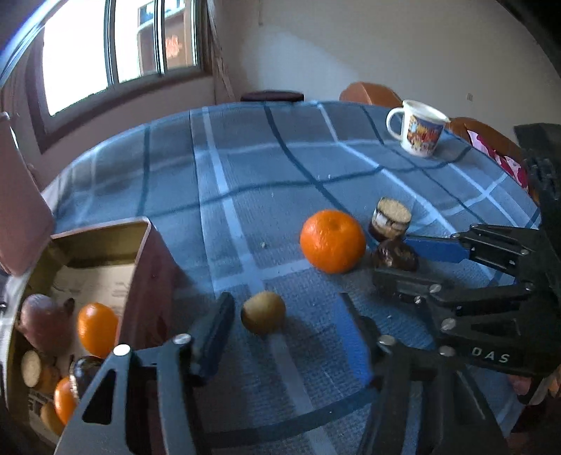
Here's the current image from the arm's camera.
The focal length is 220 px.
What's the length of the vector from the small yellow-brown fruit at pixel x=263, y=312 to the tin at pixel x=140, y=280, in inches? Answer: Roughly 3 in.
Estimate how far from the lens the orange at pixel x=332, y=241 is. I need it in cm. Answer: Roughly 14 cm.
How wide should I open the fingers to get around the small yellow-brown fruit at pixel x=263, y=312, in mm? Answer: Roughly 27 mm.
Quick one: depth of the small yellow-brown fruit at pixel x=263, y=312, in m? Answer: Roughly 0.11 m.
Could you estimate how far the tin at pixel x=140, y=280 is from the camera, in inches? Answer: Roughly 4 in.
